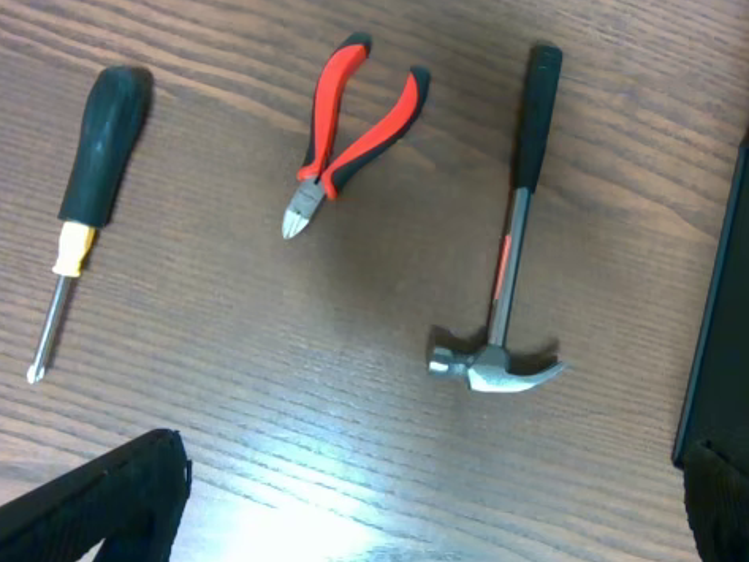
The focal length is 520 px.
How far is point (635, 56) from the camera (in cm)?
28.8
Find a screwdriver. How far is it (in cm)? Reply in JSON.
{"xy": [116, 106], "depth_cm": 23.5}
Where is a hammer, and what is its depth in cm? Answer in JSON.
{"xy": [483, 366], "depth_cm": 24.6}
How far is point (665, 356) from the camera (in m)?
0.271
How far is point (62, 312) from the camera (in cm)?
24.2
